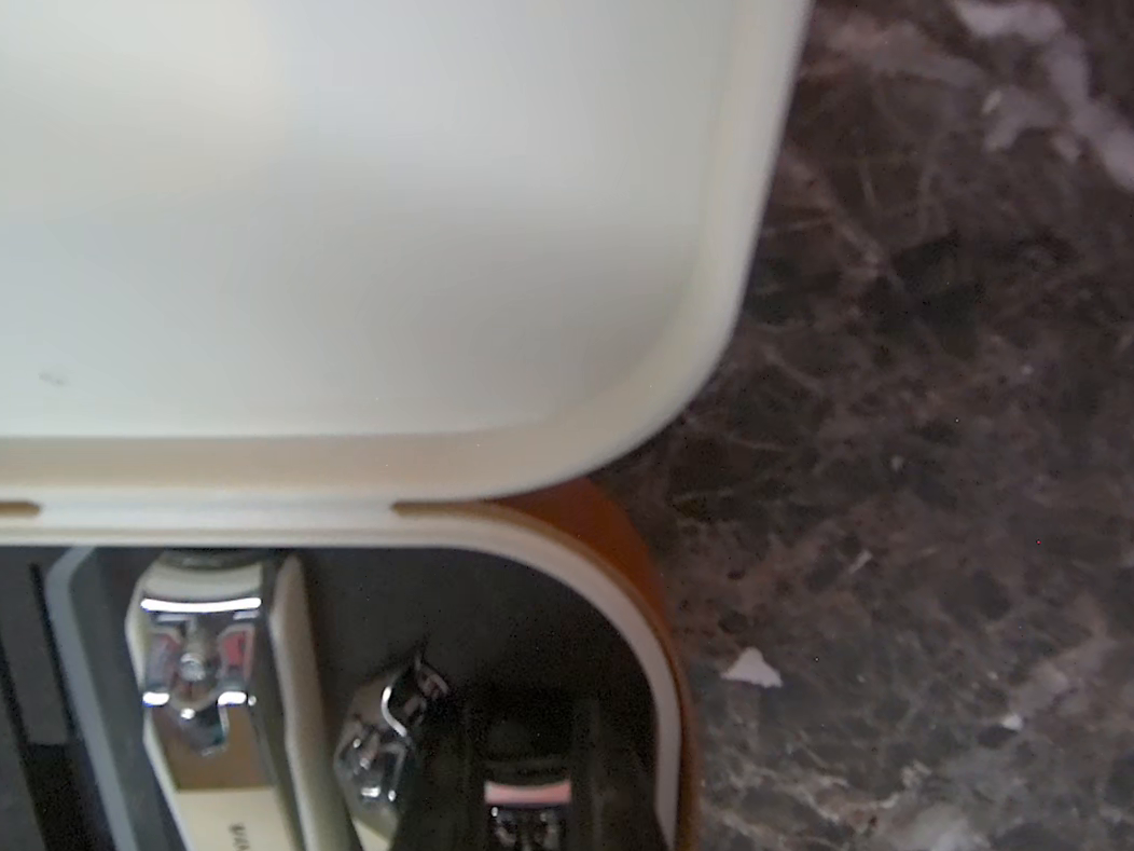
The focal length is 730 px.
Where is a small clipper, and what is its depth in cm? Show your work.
Position in the image: (220, 622)
Edges: (157, 777), (321, 747)
Size in the image = √((321 - 157)² + (777 - 747)²) = 167 px
Physical size ≈ 2.0 cm
Distance = focal length · physical size / size in the image = 730 · 2.0 / 167 = 8.7 cm
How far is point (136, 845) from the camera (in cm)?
10.0
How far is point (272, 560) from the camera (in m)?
0.085
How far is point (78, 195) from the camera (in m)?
0.063
